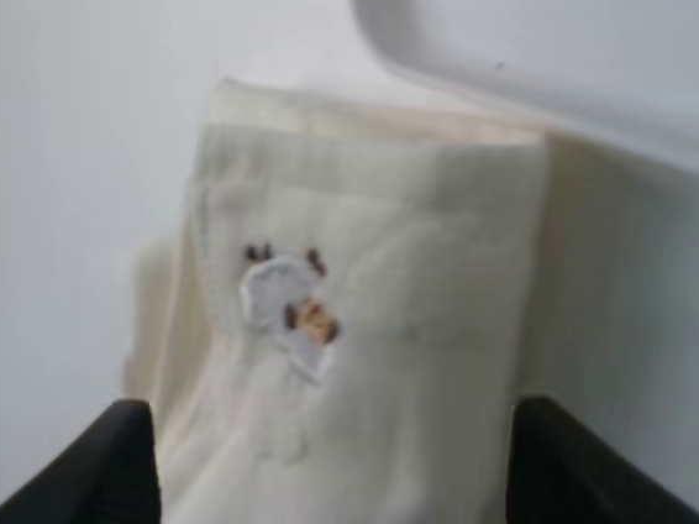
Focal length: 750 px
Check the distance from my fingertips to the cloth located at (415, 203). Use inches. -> Distance is 2.1 inches.
